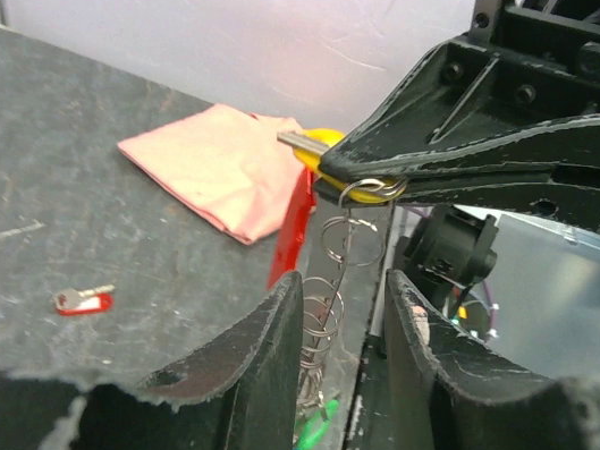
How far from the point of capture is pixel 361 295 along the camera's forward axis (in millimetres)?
582

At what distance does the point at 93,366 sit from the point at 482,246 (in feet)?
1.25

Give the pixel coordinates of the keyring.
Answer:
(352, 244)

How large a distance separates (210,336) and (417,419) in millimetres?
441

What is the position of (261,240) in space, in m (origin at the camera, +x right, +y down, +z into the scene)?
(-0.045, 0.019, 0.609)

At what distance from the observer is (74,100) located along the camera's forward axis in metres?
0.72

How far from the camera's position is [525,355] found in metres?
0.57

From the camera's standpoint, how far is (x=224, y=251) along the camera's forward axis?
58.3 cm

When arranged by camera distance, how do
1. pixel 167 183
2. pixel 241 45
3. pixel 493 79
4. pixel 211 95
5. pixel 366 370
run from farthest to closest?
pixel 211 95 → pixel 241 45 → pixel 167 183 → pixel 366 370 → pixel 493 79

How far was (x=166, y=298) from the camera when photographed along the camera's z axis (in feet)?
1.70

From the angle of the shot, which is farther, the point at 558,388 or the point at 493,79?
the point at 493,79

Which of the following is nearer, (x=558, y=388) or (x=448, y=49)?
(x=558, y=388)

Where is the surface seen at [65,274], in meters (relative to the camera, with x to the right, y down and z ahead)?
(-0.232, 0.050, 0.513)

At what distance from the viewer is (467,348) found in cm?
8.6

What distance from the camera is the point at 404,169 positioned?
0.15 m

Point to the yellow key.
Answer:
(326, 142)

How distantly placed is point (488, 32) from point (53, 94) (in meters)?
0.69

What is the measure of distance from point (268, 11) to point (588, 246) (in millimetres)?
629

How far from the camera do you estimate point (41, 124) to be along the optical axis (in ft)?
2.21
